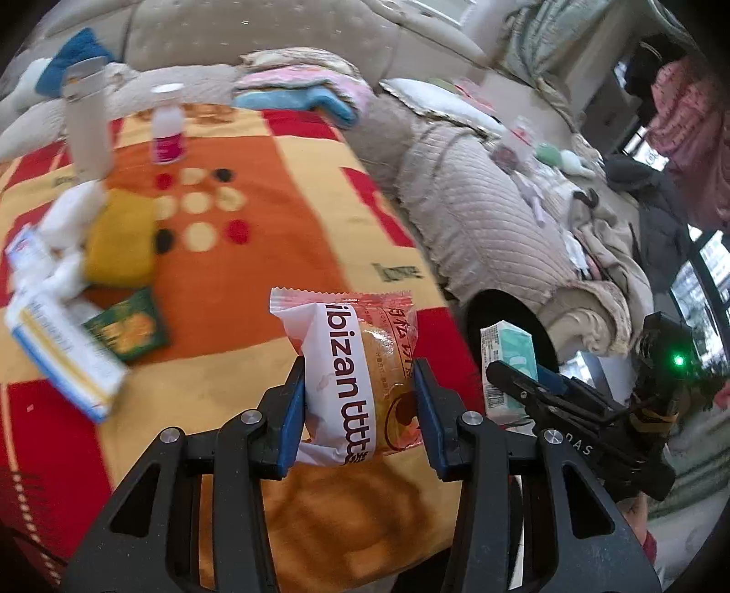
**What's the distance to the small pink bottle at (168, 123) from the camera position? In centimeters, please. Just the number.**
23.4

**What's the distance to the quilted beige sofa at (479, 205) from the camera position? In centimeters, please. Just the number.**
85.3

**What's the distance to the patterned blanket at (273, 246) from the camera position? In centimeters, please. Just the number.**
25.9

